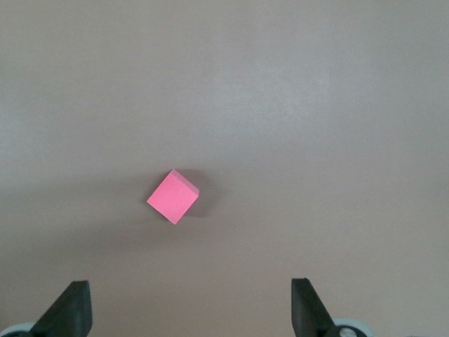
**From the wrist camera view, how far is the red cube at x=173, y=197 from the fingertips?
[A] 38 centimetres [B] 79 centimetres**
[A] 38 centimetres

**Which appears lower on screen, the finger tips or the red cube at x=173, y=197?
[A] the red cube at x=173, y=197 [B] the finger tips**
[B] the finger tips

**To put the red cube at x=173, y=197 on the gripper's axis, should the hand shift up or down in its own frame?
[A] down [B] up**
[A] down

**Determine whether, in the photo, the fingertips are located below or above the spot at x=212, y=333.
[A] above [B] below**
[A] above

